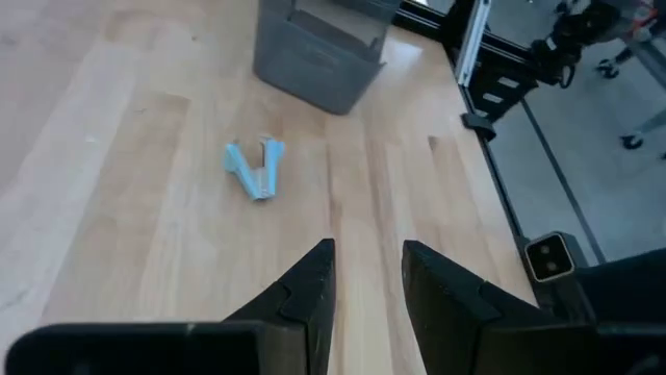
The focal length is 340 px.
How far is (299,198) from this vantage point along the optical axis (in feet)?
1.021

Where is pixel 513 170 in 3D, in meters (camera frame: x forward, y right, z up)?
(2.106, 1.116, 0.132)

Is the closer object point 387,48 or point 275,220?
point 275,220

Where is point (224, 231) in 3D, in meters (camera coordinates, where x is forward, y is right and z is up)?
(0.267, -0.088, -0.032)

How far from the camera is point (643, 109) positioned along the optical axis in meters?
3.324

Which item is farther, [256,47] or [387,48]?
[387,48]

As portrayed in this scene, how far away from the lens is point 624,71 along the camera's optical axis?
364.8cm

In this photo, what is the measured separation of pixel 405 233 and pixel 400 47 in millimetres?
342

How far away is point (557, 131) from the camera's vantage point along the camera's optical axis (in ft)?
8.519

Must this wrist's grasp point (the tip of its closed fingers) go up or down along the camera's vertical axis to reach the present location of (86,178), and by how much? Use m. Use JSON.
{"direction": "up", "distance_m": 0.028}

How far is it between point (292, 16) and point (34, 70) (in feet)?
0.990

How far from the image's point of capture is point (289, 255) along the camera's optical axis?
0.277 metres

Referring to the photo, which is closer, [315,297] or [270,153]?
[315,297]

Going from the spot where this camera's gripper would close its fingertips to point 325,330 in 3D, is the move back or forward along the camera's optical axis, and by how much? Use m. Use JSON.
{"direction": "back", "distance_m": 0.029}

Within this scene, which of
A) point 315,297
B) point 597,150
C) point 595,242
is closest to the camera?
point 315,297

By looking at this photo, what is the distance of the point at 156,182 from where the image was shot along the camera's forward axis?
0.268 m

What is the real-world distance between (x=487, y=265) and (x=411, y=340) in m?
0.133

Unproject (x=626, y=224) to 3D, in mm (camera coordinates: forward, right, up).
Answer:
(2241, 1958, -223)

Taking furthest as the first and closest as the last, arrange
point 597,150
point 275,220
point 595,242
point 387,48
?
point 597,150 > point 595,242 > point 387,48 > point 275,220

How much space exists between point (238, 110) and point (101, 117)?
11.7 centimetres

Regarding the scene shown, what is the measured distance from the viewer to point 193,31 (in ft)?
1.237

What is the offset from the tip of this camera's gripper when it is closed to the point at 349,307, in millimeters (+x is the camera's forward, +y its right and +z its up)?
(163, 1, -75)

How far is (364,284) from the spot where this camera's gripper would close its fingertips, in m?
0.190

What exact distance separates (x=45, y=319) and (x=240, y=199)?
0.146 meters

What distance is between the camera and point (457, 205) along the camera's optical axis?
15.27 inches

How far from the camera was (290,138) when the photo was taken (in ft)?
1.137

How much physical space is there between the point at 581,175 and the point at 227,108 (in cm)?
275.3
